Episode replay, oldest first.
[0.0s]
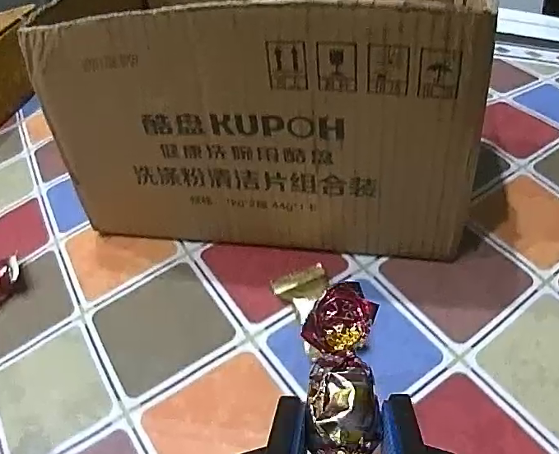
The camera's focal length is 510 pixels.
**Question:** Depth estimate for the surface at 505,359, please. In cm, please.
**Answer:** 22.9

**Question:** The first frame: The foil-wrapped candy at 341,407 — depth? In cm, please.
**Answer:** 11.1

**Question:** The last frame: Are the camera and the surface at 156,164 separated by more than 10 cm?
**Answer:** yes

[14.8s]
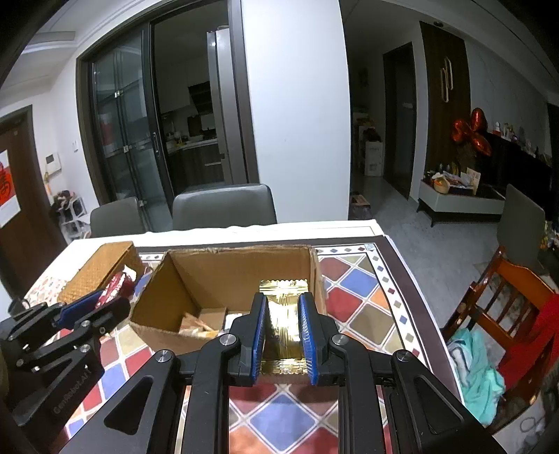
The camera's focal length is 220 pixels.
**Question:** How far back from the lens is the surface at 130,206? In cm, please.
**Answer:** 78.5

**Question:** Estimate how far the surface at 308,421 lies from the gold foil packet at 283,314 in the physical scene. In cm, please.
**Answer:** 23.3

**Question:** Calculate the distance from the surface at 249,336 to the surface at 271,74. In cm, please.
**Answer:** 134.7

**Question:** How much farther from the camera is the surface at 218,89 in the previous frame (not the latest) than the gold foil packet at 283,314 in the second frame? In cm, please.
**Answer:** 11.5

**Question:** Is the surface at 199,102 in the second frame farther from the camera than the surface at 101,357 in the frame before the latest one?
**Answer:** yes

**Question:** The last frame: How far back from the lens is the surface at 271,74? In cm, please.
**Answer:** 98.3

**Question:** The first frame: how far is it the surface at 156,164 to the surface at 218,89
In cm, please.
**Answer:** 6.5

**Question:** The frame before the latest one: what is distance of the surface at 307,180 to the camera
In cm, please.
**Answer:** 25.7

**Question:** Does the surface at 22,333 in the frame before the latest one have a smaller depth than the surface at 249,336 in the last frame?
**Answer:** no

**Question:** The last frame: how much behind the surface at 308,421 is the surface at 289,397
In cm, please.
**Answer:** 3.4

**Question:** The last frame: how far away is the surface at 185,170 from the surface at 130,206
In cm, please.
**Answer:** 281.6

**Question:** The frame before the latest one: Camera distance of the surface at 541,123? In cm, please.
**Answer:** 37.8

